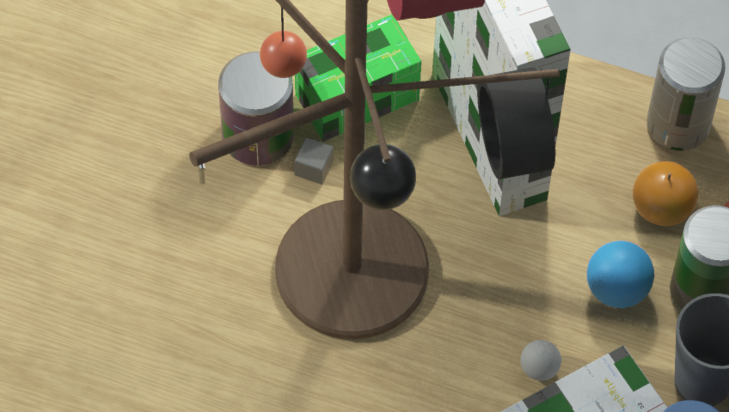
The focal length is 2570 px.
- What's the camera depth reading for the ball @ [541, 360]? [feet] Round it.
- Roughly 8ft
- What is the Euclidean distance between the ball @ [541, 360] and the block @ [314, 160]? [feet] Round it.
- Roughly 1ft
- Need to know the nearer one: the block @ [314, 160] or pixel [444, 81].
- Pixel [444, 81]
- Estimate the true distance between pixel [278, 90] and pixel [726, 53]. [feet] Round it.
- Roughly 4ft
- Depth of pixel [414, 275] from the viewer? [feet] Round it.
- Roughly 8ft
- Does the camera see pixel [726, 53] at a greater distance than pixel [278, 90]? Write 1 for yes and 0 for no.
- 1
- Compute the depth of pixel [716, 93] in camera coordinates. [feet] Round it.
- Roughly 8ft
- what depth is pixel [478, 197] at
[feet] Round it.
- Roughly 9ft
